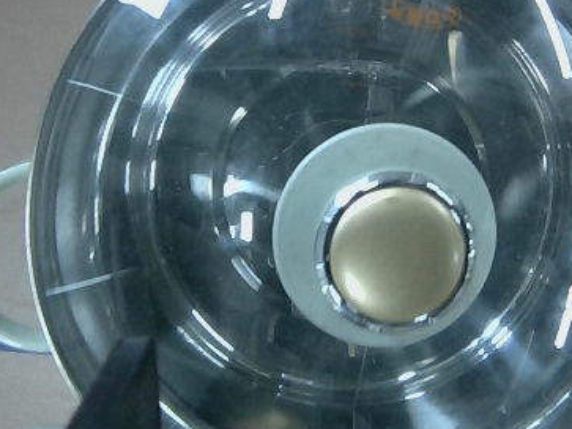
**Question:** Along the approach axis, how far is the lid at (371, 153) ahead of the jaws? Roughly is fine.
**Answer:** The lid at (371, 153): 7 centimeters.

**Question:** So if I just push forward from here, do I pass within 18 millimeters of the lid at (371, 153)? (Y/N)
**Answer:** N

